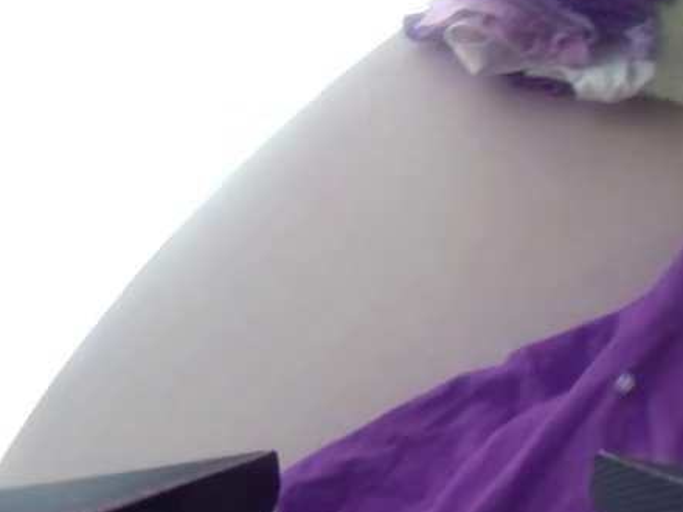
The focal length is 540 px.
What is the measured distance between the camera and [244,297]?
0.464 metres

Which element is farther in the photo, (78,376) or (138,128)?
(138,128)

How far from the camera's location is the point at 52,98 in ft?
1.588

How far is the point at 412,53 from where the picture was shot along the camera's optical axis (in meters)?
0.630

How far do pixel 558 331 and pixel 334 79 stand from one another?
0.416m

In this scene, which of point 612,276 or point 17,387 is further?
point 17,387

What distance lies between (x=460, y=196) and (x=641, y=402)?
0.257 metres

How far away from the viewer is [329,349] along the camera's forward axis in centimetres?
40.8

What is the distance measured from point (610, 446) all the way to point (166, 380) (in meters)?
0.350

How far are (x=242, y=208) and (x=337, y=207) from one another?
0.333 feet

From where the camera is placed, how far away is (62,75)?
0.482 m

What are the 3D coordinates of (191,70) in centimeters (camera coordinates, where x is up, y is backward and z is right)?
(22.1, -59.5, -18.2)

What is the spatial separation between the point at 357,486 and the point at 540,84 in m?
0.430

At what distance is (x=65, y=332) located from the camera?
0.515 metres

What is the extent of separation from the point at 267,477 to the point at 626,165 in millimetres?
458

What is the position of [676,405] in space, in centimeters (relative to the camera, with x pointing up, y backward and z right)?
(-8.0, -24.7, 18.5)

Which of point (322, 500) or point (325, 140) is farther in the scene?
point (325, 140)

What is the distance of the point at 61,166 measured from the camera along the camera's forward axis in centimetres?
52.1

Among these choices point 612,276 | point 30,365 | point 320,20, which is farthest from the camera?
point 320,20

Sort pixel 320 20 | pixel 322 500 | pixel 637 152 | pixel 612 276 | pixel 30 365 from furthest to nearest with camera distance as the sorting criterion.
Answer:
pixel 320 20 → pixel 30 365 → pixel 637 152 → pixel 612 276 → pixel 322 500

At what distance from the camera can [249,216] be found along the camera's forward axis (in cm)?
52.4

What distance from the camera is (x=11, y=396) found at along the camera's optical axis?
0.494m

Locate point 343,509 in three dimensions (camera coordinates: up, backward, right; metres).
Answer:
(-0.163, -0.321, -0.002)
